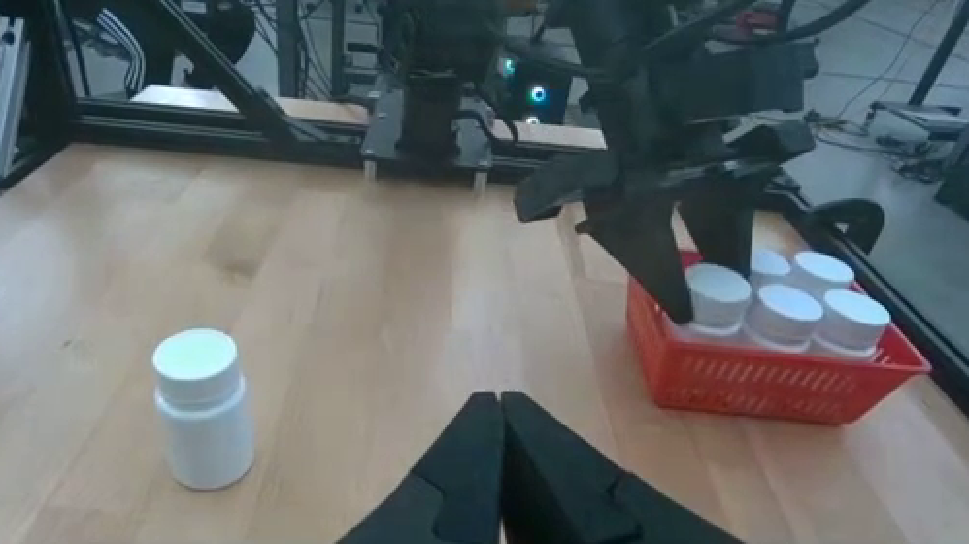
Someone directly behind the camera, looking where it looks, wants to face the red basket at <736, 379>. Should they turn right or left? right
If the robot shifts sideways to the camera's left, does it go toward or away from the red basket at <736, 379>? away from
